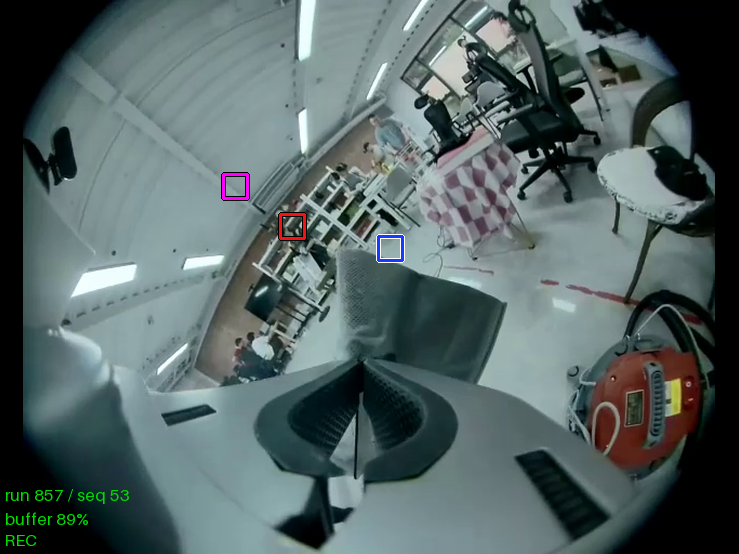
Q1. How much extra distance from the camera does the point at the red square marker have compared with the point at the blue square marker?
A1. 1.04 m.

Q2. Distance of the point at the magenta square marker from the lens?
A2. 2.27 m.

